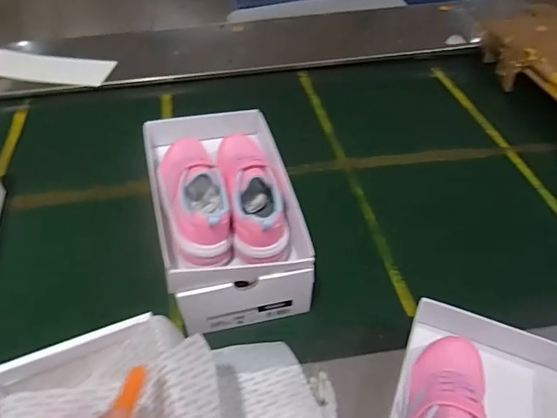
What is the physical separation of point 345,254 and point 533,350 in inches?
11.56

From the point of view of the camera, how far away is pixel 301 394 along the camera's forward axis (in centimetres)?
57.1

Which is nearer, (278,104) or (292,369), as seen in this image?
(292,369)

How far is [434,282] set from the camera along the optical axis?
3.661 feet

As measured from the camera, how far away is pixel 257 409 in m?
0.555

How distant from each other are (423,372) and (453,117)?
0.801m

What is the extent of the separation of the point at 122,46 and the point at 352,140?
0.801 m

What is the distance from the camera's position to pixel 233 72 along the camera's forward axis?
1136 millimetres

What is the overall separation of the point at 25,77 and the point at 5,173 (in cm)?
41.3

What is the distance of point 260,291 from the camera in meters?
0.639

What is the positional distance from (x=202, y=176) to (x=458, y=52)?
2.978 ft

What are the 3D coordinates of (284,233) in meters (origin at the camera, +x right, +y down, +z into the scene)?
(0.007, 0.034, 0.613)

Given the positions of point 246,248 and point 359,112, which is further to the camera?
point 359,112

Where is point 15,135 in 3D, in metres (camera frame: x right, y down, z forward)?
(-0.597, -0.166, 0.977)

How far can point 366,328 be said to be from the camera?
2.242 ft

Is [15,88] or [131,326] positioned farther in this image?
[15,88]

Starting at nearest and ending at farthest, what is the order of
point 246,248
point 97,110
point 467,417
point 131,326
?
point 467,417 → point 131,326 → point 246,248 → point 97,110

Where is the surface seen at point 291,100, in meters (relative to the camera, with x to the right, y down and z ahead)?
(0.032, -0.280, 1.156)

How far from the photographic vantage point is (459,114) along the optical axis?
3.845 feet

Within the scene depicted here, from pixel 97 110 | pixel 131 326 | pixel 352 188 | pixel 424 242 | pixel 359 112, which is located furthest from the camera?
pixel 359 112

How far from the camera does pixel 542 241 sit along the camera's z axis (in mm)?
895

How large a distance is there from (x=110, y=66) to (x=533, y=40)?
1069 mm

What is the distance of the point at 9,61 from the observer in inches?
45.13
